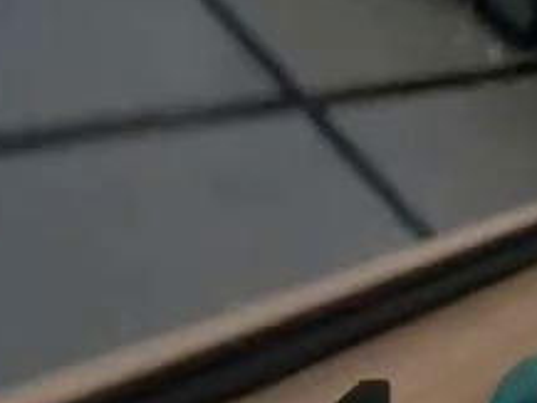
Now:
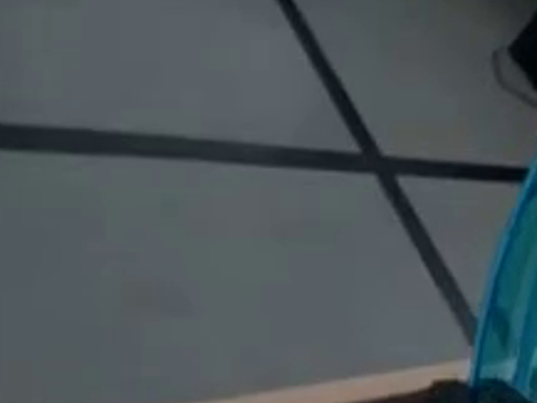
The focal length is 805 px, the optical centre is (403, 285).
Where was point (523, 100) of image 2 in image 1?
[433, 1]
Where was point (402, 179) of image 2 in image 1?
[332, 109]
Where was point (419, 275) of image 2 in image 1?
[370, 202]
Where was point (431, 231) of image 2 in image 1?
[373, 155]
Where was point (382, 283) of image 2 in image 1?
[334, 218]
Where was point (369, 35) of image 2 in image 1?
out of view
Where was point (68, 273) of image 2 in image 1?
[10, 281]
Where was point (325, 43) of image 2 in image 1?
out of view
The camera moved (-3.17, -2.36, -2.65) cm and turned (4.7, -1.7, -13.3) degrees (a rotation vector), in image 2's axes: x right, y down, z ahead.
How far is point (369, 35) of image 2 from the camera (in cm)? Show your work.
Match in image 1: out of view, so can't triangulate
Depth by eye ≈ 251.0 cm
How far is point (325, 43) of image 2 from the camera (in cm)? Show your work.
Match in image 1: out of view, so can't triangulate
Depth by eye ≈ 233.2 cm
